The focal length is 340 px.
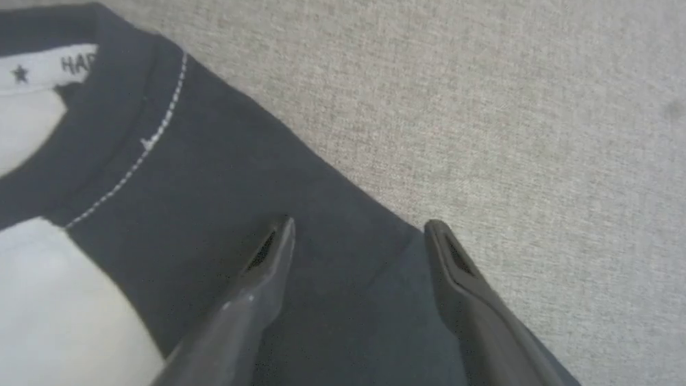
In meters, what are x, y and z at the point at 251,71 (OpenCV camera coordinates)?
(-0.028, -0.037, 0.104)

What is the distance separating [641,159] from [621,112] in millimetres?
22

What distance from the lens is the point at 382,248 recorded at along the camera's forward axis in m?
0.109

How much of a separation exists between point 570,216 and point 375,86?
91 millimetres

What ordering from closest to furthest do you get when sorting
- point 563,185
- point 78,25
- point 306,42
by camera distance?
1. point 78,25
2. point 306,42
3. point 563,185

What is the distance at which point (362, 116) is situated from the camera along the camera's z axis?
0.111 metres

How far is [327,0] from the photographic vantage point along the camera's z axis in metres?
0.113

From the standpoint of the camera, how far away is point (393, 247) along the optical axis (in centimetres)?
10.9

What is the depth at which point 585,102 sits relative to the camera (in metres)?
0.138

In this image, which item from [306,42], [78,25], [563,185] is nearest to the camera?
[78,25]

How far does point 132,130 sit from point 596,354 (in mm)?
175

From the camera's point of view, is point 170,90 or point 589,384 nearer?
point 170,90

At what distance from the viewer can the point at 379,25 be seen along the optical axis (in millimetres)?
117

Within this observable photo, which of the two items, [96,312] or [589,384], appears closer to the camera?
[96,312]

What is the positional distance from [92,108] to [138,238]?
0.113 feet

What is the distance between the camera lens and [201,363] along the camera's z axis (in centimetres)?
5.9

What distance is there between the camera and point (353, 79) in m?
0.112

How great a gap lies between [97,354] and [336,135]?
0.088 metres

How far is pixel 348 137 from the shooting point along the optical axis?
4.29 inches

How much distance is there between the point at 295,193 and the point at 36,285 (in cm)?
7.0

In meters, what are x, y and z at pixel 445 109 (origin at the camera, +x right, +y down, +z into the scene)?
(0.037, -0.030, 0.120)

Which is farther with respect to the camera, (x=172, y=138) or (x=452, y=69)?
(x=452, y=69)

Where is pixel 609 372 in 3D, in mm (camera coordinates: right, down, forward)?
(103, 70, 126)
